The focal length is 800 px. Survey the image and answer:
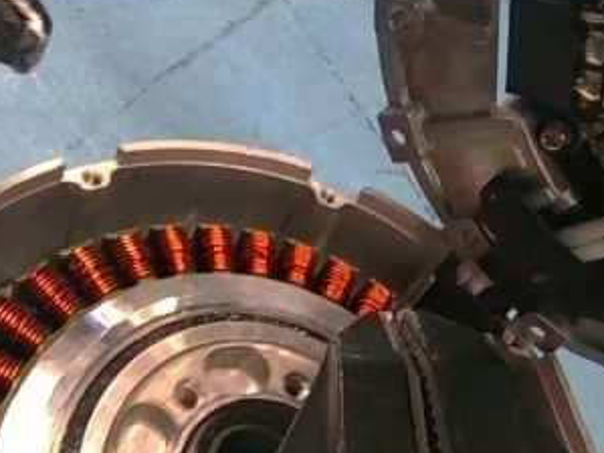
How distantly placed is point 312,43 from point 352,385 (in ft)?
0.43

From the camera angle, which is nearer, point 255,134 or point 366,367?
point 366,367

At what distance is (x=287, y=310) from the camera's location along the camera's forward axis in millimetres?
107

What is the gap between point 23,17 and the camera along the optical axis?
0.258 ft

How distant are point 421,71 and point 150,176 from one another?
0.129 ft

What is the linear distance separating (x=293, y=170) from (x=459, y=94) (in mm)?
25

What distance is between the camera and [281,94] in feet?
0.60

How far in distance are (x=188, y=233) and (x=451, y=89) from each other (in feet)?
0.14

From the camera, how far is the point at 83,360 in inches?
3.77

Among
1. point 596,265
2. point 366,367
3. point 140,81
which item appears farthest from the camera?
point 140,81

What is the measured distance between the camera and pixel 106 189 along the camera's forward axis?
0.349 ft

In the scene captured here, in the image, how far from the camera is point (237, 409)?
0.318ft

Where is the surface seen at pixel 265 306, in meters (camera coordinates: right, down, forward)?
(-0.005, 0.011, 0.106)

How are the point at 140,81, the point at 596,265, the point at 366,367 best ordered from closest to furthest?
the point at 366,367, the point at 596,265, the point at 140,81

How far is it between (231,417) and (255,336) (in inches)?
0.46

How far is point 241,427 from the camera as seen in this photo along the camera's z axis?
0.313 ft

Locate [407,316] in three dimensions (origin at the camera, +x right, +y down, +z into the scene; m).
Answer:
(0.013, 0.011, 0.097)

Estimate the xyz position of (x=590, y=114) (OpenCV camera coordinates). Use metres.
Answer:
(0.036, -0.014, 0.099)

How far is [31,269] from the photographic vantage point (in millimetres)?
105

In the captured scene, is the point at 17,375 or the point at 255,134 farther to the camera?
the point at 255,134

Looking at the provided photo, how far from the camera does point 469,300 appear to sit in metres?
0.11
